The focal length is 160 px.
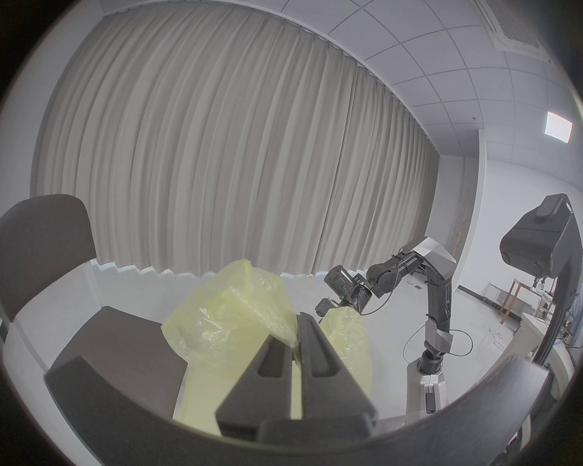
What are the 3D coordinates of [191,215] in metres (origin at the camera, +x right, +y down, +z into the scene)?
(-0.851, -0.165, 1.190)

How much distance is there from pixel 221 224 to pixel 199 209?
0.23 meters

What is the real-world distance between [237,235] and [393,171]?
88.00 inches

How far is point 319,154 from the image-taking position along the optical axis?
1.46 metres

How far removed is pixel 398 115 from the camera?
1749 millimetres

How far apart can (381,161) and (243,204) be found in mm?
1829

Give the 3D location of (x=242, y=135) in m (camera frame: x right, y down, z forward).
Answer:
(-0.421, -0.838, 1.151)

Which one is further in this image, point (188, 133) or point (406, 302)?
point (406, 302)

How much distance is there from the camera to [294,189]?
1464mm

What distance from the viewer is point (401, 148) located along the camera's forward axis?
1.92 meters

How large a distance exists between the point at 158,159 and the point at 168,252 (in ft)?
2.63

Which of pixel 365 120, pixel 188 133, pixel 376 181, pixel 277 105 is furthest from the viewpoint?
pixel 376 181

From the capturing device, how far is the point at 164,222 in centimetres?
110.2

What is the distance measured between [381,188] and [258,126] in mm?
1724

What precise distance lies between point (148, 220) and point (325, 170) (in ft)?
5.61

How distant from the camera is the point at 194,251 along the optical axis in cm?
125.9

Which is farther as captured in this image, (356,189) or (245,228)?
(356,189)

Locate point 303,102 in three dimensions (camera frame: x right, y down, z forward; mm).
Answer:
(112, -1307, 1262)

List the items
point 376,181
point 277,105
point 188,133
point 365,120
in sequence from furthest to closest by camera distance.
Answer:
point 376,181
point 365,120
point 277,105
point 188,133

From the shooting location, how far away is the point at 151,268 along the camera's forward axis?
1.16 m

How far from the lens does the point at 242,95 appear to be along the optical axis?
41.51 inches

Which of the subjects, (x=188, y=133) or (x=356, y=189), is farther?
(x=356, y=189)

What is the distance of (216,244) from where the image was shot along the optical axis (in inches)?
53.07
